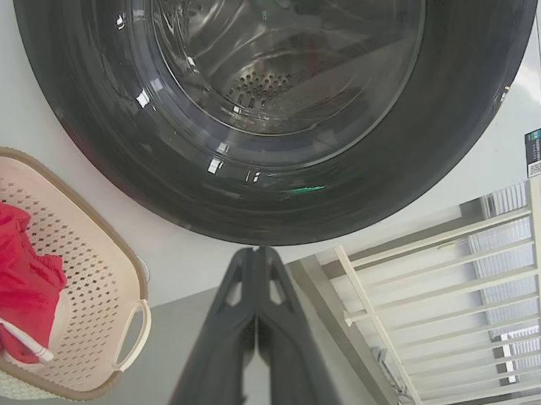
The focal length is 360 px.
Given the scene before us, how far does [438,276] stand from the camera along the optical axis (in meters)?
2.00

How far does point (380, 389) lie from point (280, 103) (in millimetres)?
2338

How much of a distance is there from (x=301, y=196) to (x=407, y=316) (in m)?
2.01

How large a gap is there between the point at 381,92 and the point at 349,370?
2.01 m

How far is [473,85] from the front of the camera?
0.38 meters

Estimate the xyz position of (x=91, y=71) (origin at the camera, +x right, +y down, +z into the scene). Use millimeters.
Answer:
(-193, -142, 386)

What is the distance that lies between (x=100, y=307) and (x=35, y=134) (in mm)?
279

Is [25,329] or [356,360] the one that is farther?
[356,360]

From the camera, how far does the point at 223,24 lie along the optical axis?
434mm

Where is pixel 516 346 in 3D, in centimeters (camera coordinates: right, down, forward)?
(161.9, 95.0, 231.4)

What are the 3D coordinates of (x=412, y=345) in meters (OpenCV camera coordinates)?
(0.941, 0.951, 2.331)

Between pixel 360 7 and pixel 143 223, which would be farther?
pixel 143 223

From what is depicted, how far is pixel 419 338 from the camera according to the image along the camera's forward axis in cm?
228.8

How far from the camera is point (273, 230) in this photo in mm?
480

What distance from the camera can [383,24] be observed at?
39.2 centimetres

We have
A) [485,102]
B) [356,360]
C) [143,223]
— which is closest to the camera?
[485,102]

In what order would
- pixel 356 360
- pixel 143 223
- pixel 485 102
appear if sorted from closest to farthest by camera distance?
pixel 485 102 < pixel 143 223 < pixel 356 360

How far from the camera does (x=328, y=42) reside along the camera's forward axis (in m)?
0.42

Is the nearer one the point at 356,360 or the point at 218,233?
the point at 218,233

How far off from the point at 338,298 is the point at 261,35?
190.2 cm

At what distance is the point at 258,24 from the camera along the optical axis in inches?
16.94

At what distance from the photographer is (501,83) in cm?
36.6

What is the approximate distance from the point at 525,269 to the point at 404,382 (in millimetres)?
1179
